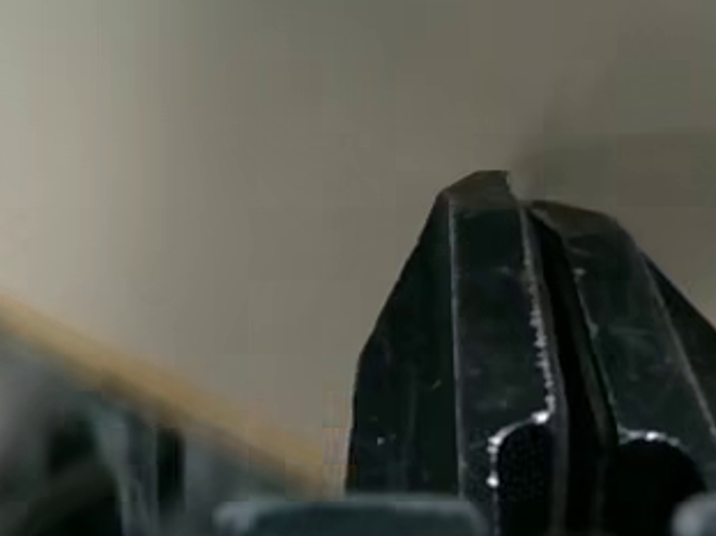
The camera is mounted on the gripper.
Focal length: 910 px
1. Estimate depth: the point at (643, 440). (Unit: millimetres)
Approx. 60 mm.
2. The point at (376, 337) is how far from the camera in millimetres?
Approx. 73 mm.
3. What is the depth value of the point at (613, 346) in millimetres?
Approx. 66 mm.
